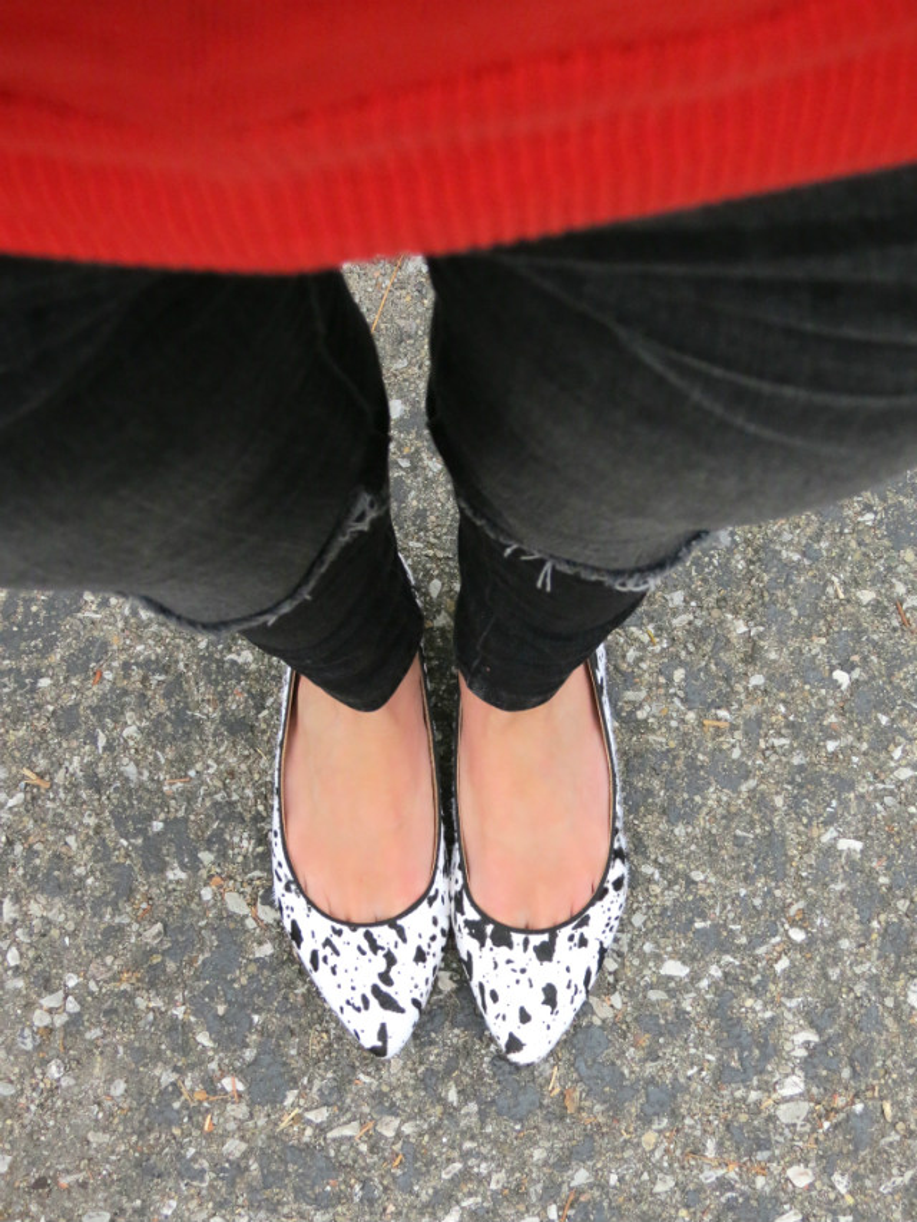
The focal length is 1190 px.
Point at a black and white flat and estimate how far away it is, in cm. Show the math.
Location: (548, 956)
Endpoints: (507, 1056), (602, 646)
Size in pixels = sqrt((602 - 507)^2 + (1056 - 646)^2) = 421 px
Physical size: about 21.0 cm
Depth = focal length * physical size / size in pixels = 1190 * 21.0 / 421 = 59.4 cm
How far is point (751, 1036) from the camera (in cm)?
59.9
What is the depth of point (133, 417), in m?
0.316
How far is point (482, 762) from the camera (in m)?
0.589
